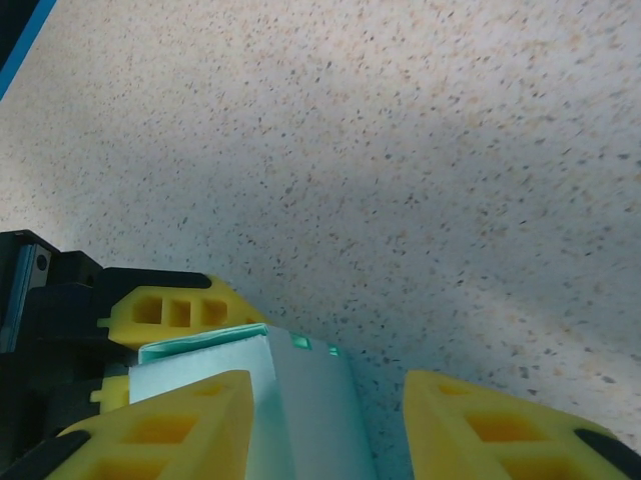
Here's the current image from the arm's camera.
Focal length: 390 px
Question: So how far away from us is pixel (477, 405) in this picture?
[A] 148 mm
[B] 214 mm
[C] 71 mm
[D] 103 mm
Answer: [C]

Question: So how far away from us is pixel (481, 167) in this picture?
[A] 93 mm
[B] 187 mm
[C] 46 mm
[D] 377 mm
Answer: [B]

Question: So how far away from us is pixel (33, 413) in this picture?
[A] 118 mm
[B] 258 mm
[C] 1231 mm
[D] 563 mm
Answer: [A]

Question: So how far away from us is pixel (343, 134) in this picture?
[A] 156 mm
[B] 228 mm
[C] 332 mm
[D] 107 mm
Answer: [B]

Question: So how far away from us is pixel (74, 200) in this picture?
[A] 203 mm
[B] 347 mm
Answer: [B]

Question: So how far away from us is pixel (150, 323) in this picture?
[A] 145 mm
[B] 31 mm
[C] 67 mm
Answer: [A]

